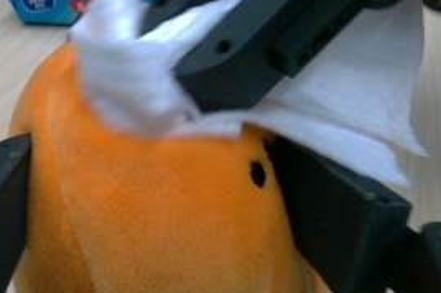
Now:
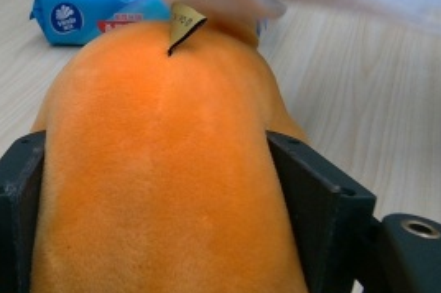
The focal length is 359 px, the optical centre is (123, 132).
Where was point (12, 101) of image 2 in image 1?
out of view
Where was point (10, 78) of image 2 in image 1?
out of view
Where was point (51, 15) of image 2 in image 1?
out of view
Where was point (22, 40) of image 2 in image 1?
out of view
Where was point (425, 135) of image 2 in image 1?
hidden
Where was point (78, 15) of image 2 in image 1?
out of view
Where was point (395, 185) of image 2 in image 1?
hidden
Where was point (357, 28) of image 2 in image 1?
hidden
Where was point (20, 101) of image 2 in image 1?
out of view
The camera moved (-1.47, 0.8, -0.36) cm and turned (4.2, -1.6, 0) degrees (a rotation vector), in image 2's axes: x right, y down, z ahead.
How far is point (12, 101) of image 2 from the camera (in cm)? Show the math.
In image 1: out of view, so can't triangulate
Depth by eye ≈ 29.9 cm
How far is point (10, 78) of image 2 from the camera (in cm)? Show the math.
In image 1: out of view, so can't triangulate
Depth by eye ≈ 32.9 cm
